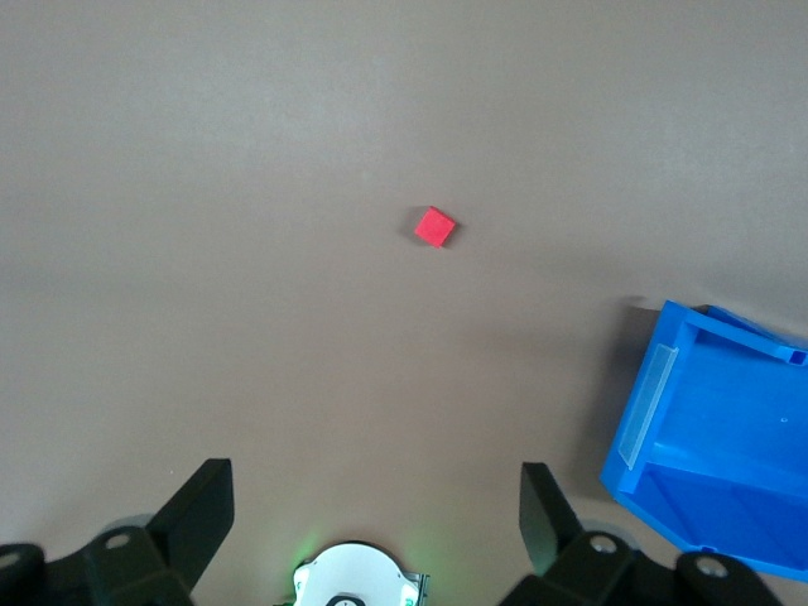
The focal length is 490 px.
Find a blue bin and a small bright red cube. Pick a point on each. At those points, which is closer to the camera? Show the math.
Blue bin: pixel (708, 457), depth ≈ 63.5 cm
Small bright red cube: pixel (436, 226), depth ≈ 57.4 cm
Comparison: 57.4 < 63.5
Answer: small bright red cube
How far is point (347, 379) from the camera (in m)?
0.657
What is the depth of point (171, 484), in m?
0.728
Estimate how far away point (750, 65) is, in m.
0.522
